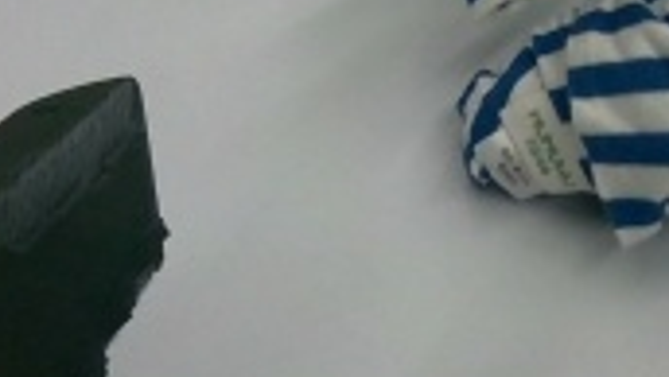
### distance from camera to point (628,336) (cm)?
22.1cm

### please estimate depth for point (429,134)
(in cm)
26.2cm

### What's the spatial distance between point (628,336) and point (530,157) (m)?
0.056m

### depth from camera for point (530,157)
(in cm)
23.3cm

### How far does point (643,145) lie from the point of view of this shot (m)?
0.209m

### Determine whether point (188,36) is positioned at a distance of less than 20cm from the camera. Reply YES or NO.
NO

